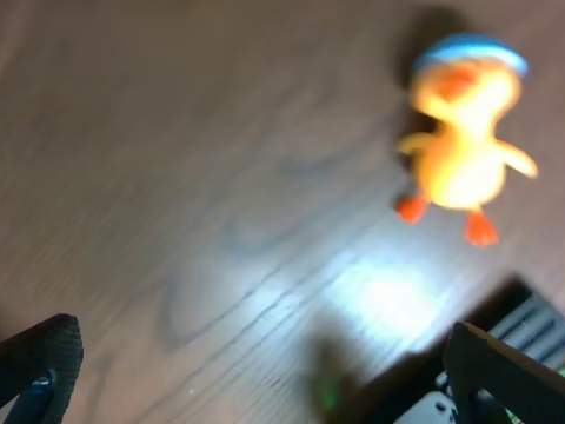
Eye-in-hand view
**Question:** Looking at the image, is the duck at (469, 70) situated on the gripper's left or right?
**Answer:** right

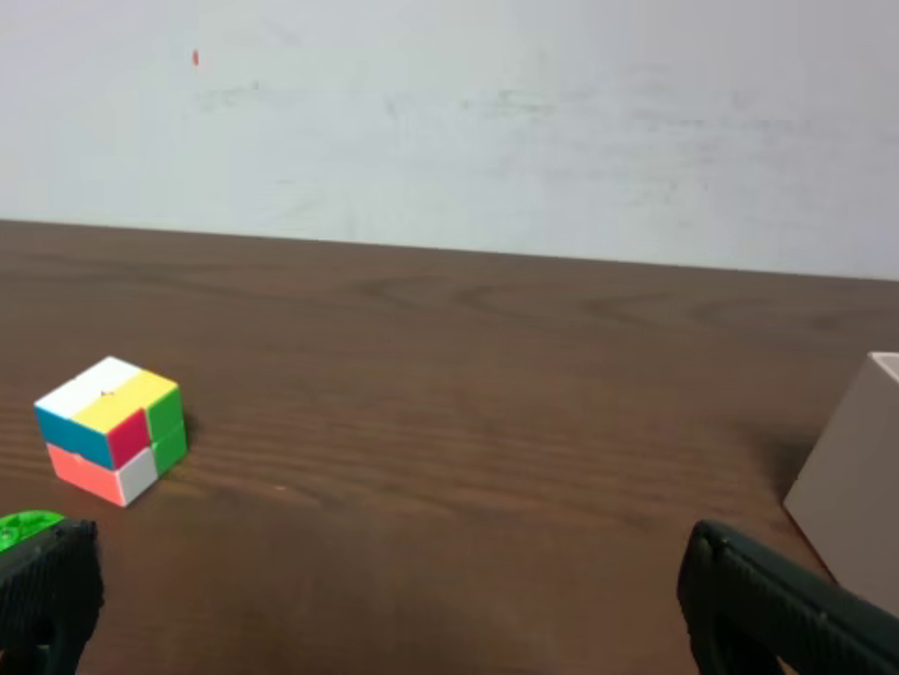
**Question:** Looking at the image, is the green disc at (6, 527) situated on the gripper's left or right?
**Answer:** left

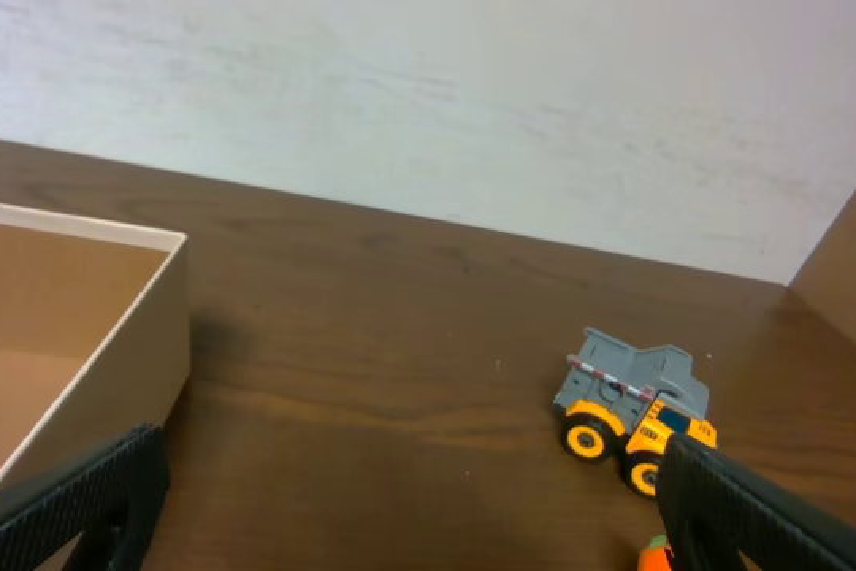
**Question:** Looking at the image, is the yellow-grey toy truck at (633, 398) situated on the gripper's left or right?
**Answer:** right

